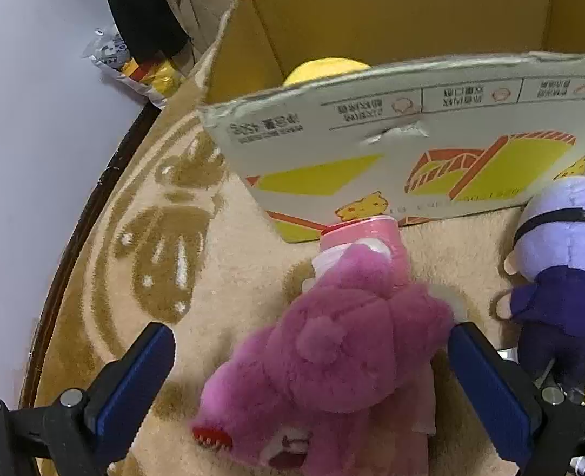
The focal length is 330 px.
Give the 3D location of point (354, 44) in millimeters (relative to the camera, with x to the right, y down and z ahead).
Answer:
(45, -146, 219)

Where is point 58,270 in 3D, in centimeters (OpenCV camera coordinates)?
(-74.0, 10.6, 86.3)

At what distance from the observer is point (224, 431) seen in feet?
0.353

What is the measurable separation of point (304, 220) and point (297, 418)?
3.99 inches

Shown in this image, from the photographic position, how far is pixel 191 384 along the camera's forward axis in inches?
6.85

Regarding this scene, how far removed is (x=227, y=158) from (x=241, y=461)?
124mm

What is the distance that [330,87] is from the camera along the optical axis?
0.328 feet

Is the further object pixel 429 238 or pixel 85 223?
pixel 85 223

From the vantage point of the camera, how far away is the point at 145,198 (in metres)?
0.281

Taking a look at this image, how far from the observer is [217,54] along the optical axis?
0.433ft

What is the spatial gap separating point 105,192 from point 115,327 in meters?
0.979

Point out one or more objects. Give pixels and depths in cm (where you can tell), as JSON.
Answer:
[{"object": "pink plush bear", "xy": [344, 353], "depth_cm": 10.2}, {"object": "yellow plush", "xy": [325, 72]}, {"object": "purple doll", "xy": [571, 267], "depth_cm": 10.6}, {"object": "open cardboard box", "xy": [424, 130], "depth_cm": 11.7}]

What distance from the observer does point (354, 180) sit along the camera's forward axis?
14.7cm

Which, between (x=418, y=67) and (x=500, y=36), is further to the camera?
(x=500, y=36)

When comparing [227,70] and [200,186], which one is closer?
[227,70]

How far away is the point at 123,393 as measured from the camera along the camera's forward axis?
0.071 metres

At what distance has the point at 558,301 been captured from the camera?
0.104 metres

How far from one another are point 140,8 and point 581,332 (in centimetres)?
112.2
